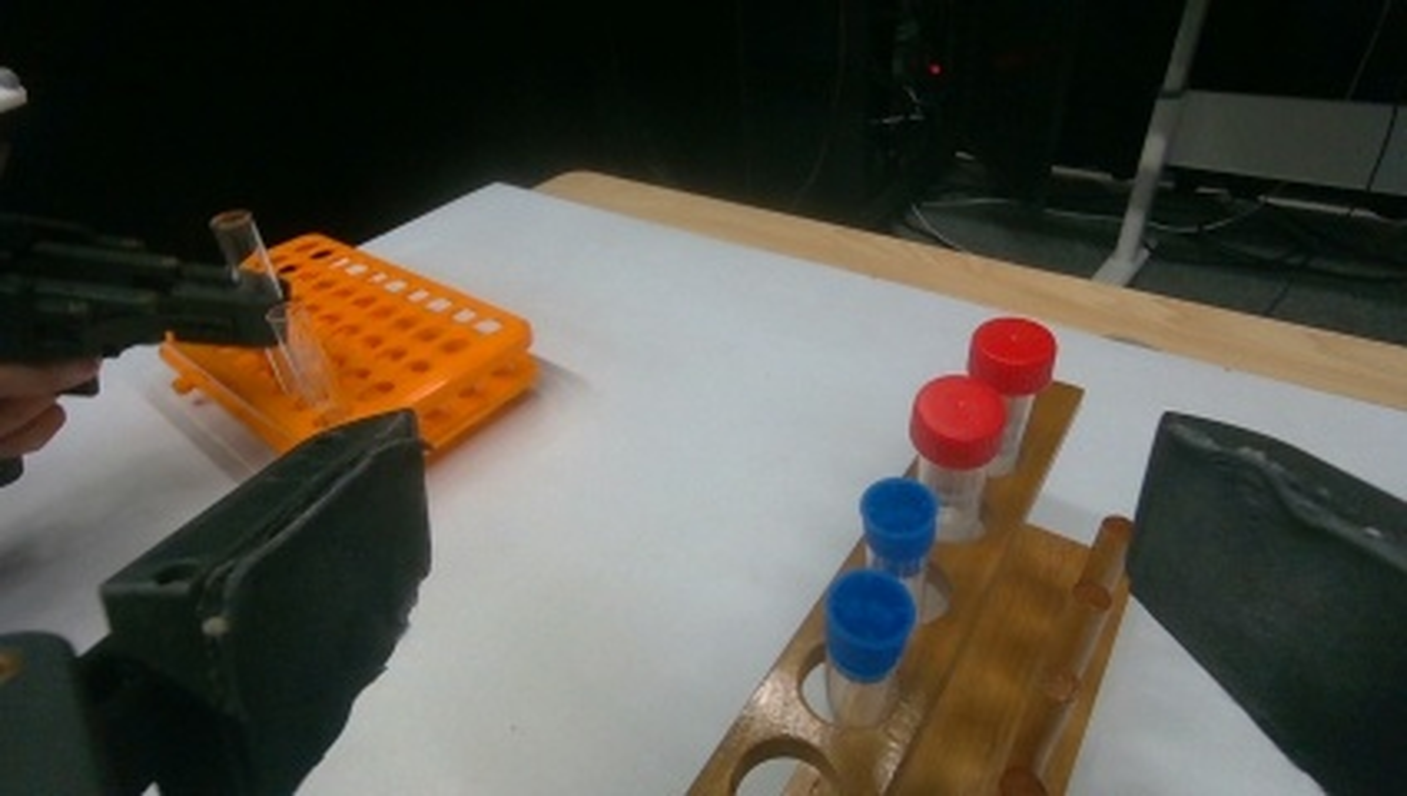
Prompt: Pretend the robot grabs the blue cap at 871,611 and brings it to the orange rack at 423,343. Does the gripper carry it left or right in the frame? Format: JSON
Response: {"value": "left"}

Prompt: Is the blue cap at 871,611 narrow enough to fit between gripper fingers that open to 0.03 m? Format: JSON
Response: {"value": true}

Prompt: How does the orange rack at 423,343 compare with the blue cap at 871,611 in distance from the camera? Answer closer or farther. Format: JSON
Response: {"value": "farther"}

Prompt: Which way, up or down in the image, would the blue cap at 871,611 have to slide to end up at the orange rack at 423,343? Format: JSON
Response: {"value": "up"}

